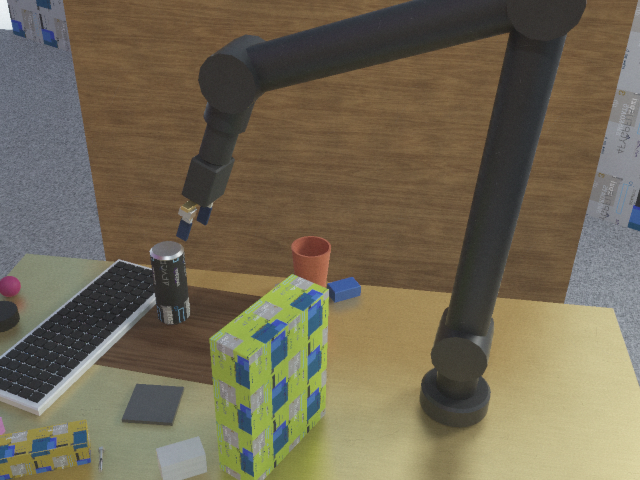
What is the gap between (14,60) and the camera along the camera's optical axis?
5.14 m

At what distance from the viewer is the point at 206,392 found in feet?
3.50

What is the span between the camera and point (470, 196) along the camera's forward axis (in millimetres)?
1555

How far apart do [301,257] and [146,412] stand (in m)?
0.34

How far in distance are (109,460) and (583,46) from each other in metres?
1.08

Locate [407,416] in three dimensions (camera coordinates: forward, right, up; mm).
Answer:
(1034, 124, -250)

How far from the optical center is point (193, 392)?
3.498ft

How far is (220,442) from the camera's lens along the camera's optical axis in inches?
36.19

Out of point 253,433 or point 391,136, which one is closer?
point 253,433

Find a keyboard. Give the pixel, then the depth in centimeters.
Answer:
[75, 337], 114.0 centimeters

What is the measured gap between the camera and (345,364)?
1.12 metres

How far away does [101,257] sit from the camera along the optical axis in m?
3.05

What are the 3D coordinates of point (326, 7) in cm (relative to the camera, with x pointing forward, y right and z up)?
(138.6, 1.2, 44.1)

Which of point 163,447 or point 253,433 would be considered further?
point 163,447

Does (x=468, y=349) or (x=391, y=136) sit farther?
(x=391, y=136)

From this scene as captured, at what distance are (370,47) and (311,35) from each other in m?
0.07

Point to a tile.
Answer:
(153,404)

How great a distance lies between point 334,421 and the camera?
40.27 inches

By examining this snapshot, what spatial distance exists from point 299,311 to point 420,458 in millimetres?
274
